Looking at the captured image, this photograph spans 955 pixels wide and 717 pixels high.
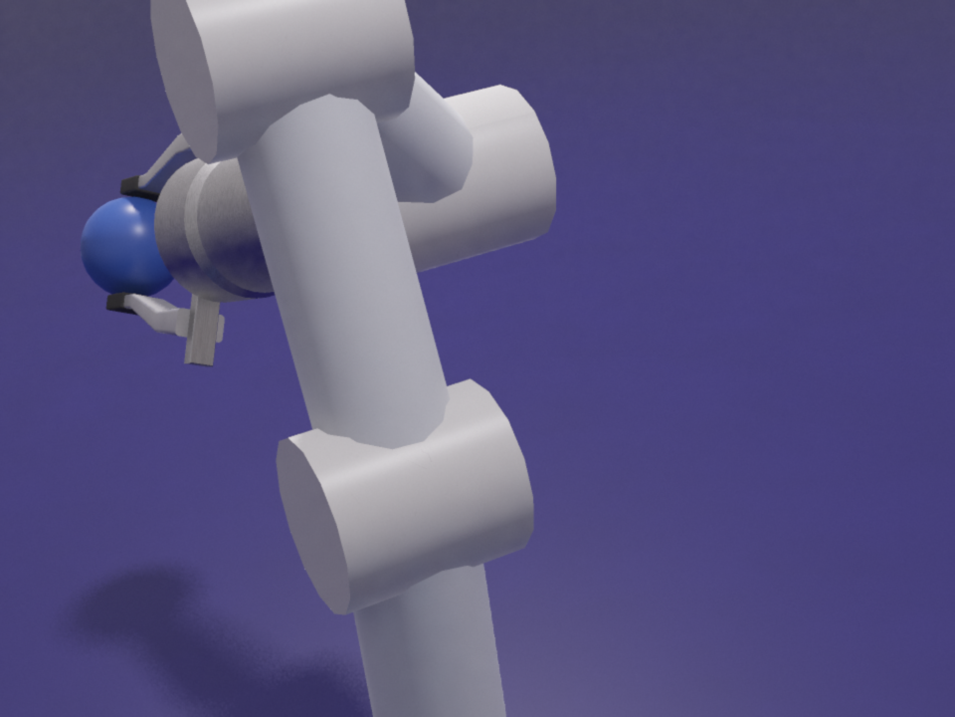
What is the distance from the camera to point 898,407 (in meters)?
0.860

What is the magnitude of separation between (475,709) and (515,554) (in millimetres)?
258

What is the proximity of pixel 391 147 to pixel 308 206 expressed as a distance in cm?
5.4

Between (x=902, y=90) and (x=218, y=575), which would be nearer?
(x=218, y=575)

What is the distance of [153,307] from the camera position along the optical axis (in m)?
0.735

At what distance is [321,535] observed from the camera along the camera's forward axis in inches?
18.81

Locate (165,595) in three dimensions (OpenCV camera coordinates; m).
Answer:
(-0.158, 0.119, 0.774)

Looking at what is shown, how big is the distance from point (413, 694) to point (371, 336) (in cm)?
12.2

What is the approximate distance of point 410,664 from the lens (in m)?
0.497

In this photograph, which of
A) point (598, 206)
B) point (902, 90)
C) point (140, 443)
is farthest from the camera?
point (902, 90)

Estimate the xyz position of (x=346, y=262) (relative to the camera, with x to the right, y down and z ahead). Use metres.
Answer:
(-0.040, -0.029, 0.466)

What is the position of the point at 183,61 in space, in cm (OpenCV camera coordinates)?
(-8.9, -9.0, 46.5)

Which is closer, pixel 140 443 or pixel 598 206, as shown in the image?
pixel 140 443

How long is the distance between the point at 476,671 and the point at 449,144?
179 mm

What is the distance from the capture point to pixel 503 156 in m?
0.549

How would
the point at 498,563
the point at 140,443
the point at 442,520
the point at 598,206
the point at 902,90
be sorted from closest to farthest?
the point at 442,520, the point at 498,563, the point at 140,443, the point at 598,206, the point at 902,90

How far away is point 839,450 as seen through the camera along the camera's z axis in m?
0.822

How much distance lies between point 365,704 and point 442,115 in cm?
27.3

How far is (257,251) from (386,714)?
210 mm

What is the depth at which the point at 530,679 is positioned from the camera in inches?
26.18

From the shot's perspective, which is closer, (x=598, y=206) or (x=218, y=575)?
(x=218, y=575)

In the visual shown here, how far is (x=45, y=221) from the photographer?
1459 millimetres

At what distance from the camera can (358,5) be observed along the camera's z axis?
1.504 feet
